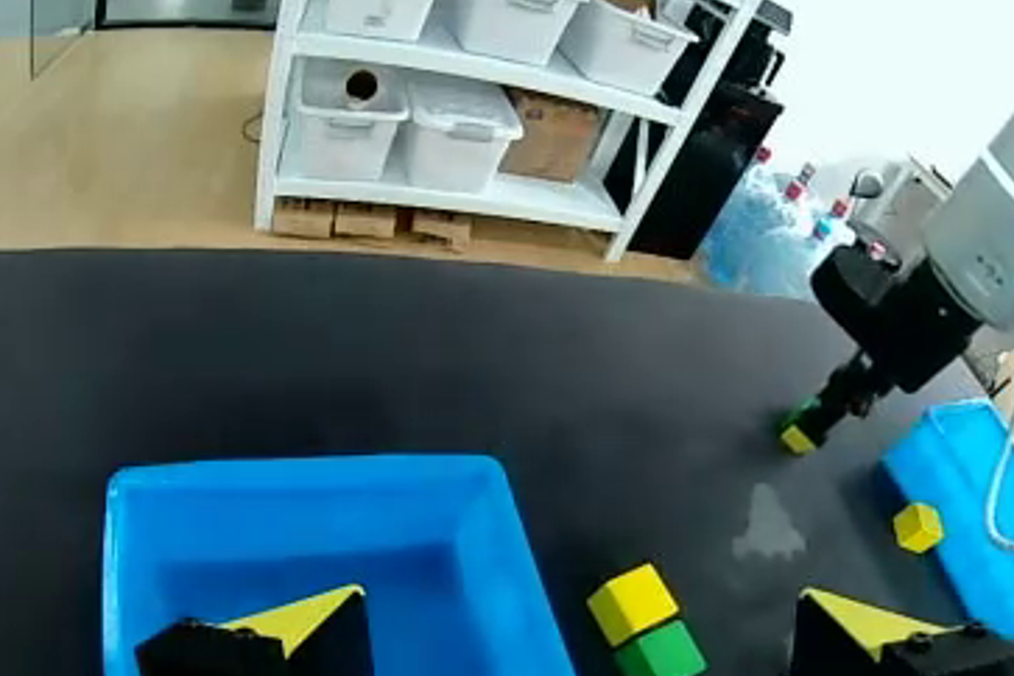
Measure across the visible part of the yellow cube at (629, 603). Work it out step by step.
True span ≈ 3.8 cm
Edge pixels: (599, 621), (663, 585)
Span in pixels = √((663 − 599)² + (621 − 585)²) = 73 px
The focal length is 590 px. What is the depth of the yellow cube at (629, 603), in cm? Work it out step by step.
Distance = focal length × true span ÷ span in pixels = 590 × 3.8 ÷ 73 = 30.7 cm
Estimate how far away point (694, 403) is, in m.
0.450
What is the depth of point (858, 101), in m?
2.259
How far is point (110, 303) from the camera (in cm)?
28.7
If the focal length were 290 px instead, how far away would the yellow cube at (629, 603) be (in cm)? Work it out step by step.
Distance = focal length × true span ÷ span in pixels = 290 × 3.8 ÷ 73 = 15.1 cm
